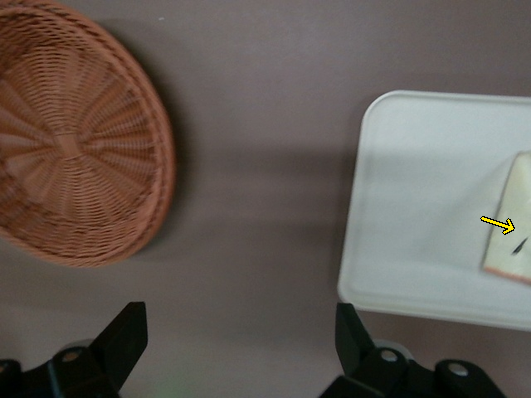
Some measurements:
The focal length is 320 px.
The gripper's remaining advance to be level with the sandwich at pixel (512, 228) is 195mm.
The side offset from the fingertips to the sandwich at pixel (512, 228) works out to 288mm right.
